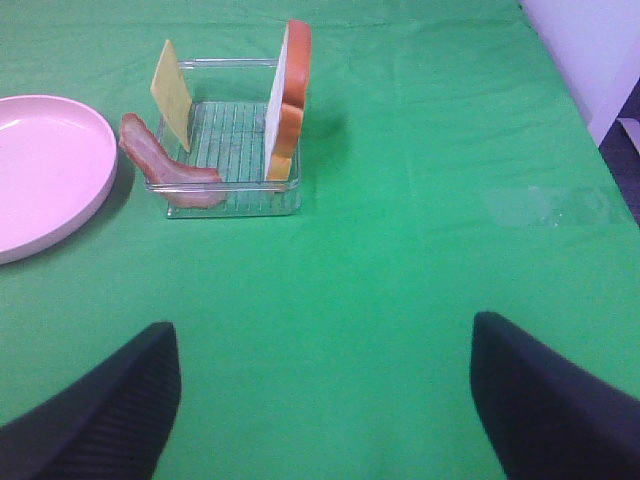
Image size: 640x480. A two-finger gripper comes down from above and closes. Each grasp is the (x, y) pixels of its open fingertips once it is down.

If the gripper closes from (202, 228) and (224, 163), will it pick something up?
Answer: Yes

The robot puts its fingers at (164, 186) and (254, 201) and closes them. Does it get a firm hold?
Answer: No

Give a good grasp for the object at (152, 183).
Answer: [[213, 217], [228, 171]]

